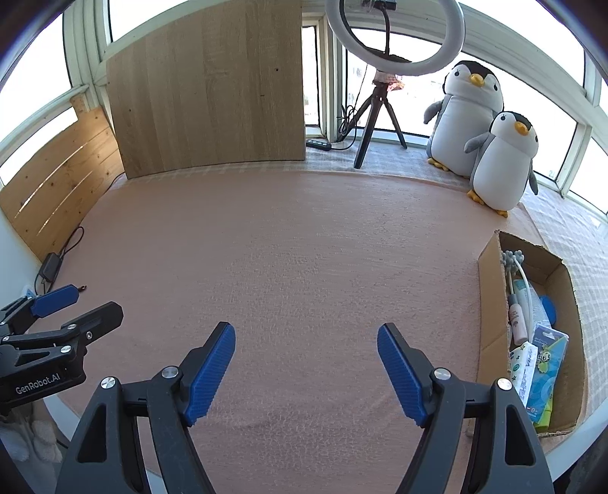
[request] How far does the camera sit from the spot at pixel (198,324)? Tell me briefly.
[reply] The z-distance from the camera to the spot at pixel (198,324) is 0.255m.
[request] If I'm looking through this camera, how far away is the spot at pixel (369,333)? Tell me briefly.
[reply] The range from the camera to the spot at pixel (369,333) is 0.239m.
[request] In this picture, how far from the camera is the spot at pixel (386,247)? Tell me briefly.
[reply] The spot at pixel (386,247) has a depth from the camera of 0.311m.
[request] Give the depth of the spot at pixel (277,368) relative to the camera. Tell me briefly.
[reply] Along the camera's viewing axis, the spot at pixel (277,368) is 0.222m out.
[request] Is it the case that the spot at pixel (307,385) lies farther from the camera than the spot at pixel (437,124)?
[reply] no
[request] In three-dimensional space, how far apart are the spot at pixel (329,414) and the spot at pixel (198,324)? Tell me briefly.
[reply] The 3D distance between the spot at pixel (329,414) and the spot at pixel (198,324) comes to 0.179m.
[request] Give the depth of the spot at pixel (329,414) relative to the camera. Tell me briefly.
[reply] From where the picture was taken, the spot at pixel (329,414) is about 0.190m away.
